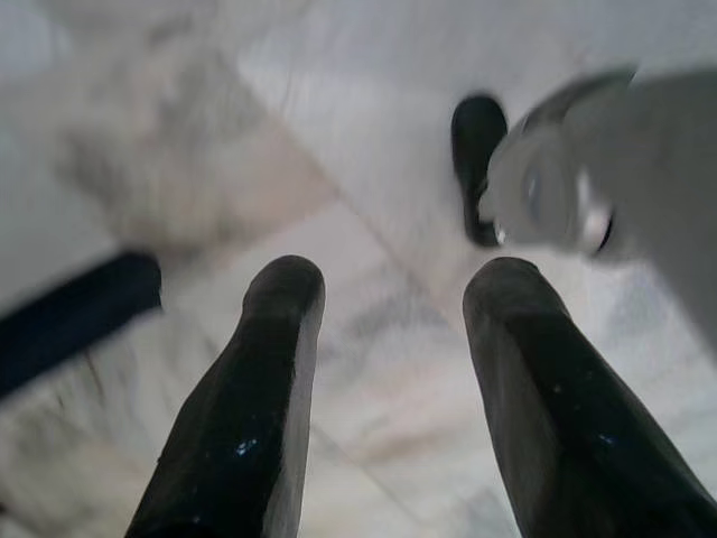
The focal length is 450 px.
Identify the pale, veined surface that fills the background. It is a tiled floor that looks like marble.
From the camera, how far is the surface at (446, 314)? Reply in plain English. 61 cm.
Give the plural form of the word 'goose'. The plural of 'goose' is 'geese'.
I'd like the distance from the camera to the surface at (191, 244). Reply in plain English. The camera is 61 cm from the surface at (191, 244).
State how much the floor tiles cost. Can't tell from the photo.
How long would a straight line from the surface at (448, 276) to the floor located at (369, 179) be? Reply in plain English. 16 cm or so.
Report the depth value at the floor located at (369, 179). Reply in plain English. About 56 cm.
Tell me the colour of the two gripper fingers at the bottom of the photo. The two gripper fingers are black.
